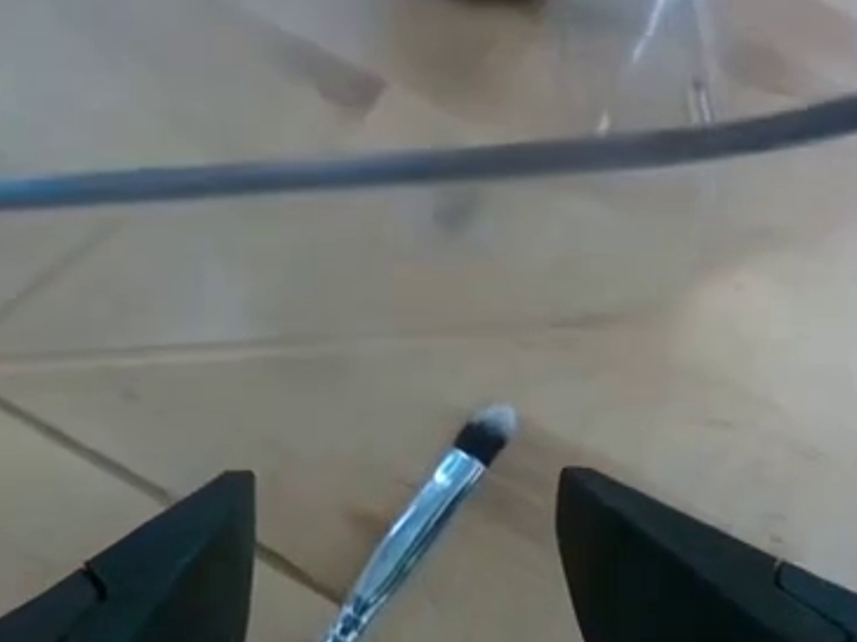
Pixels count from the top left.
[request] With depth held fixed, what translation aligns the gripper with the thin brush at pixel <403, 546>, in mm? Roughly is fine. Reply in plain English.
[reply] Go 1 mm left and 18 mm down.
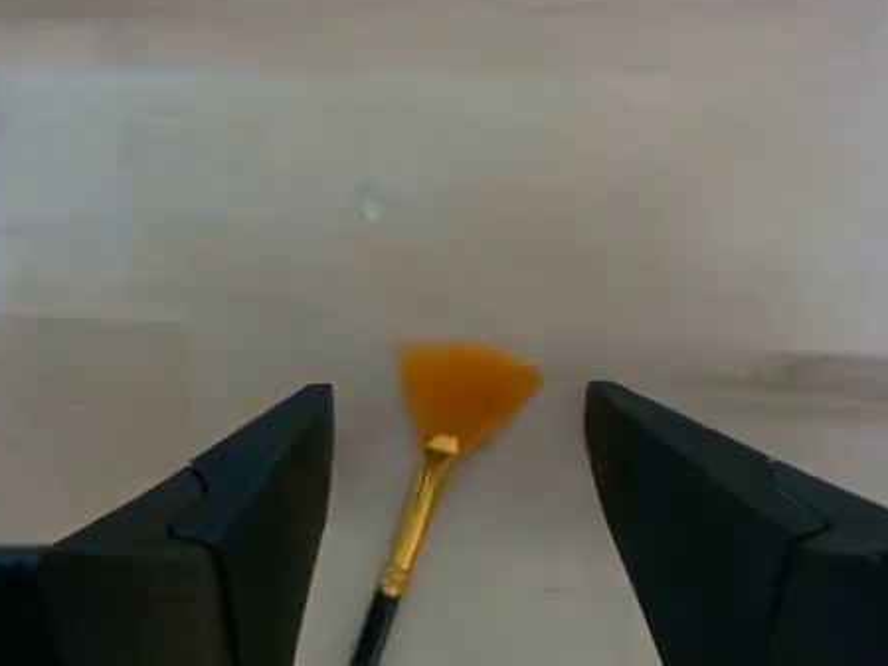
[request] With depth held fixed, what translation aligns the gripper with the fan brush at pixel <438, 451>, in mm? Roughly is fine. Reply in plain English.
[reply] Go 6 mm left and 10 mm down.
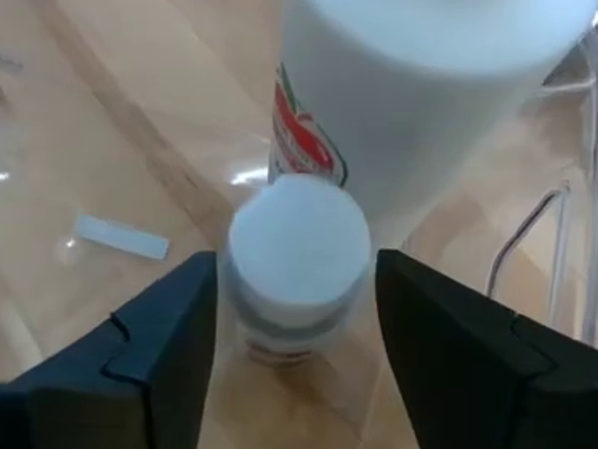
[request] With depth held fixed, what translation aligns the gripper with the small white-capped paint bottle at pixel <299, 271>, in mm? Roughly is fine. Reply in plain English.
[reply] Go 3 mm left and 6 mm up.
